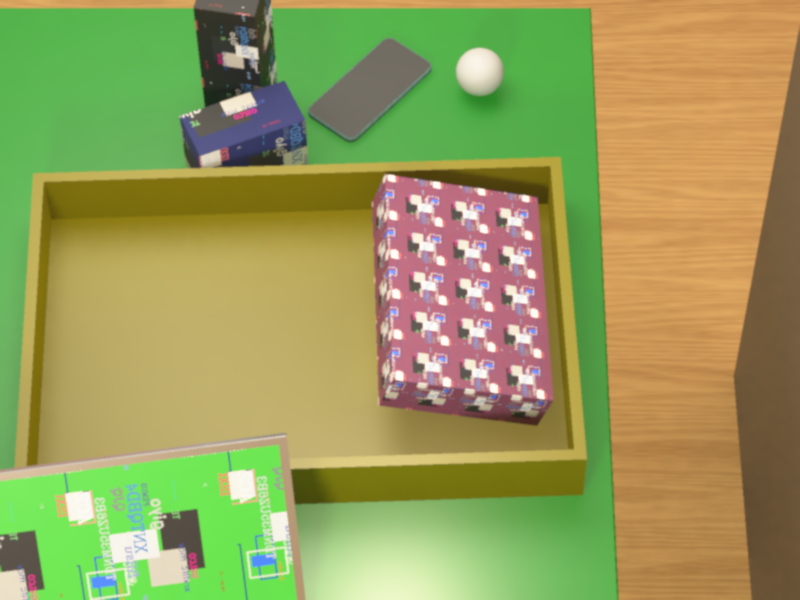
dist the box at (234, 47) to the ball at (479, 71)? 0.30 metres
Can I get the width of the ball at (479, 71)? 0.06 metres
depth from camera for the box at (234, 47) 2.84 metres
